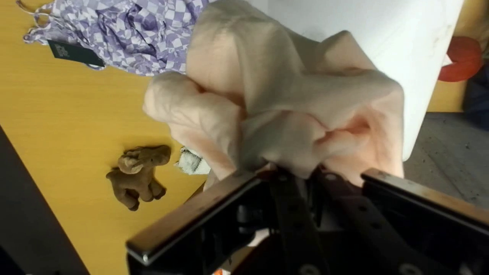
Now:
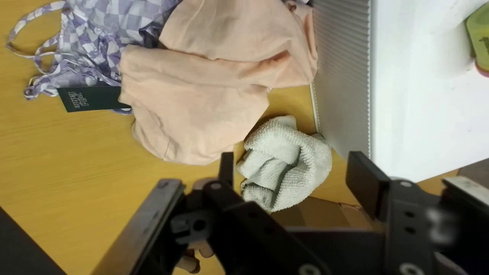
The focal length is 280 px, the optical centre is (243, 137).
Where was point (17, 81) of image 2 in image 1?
[20, 28]
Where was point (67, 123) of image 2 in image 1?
[52, 67]
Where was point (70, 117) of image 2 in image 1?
[54, 62]
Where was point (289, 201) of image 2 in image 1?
[207, 167]
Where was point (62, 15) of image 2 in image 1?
out of view
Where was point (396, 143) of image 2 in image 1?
hidden
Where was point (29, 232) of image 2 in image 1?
[13, 144]
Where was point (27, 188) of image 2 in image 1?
[17, 109]
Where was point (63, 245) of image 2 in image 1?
[37, 161]
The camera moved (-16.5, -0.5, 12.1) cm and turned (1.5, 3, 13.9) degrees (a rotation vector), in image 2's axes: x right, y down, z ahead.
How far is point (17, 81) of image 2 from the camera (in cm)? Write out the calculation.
In image 1: (20, 28)
Lens distortion: small
With the camera's turn undone = (20, 28) rotated by (-1.5, -3, -13.9) degrees = (-23, 92)
Disparity in x = -23 - 17 = -40 px
Pixels from centre = -23 - 243 = -266 px
Depth = (focal length · move right - pixels from centre · move ahead) / disparity = (280 · (-16.5) - (-266) · 12.1) / (-40) = (-4620 - (-3218.6)) / (-40) = -1401.4 / (-40) = 35.0 cm
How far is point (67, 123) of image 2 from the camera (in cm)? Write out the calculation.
In image 1: (52, 67)
Lens distortion: small
With the camera's turn undone = (52, 67) rotated by (-1.5, -3, -13.9) degrees = (20, 123)
Disparity in x = 20 - 67 = -47 px
Pixels from centre = 20 - 243 = -223 px
Depth = (focal length · move right - pixels from centre · move ahead) / disparity = (280 · (-16.5) - (-223) · 12.1) / (-47) = (-4620 - (-2698.3)) / (-47) = -1921.7 / (-47) = 40.9 cm
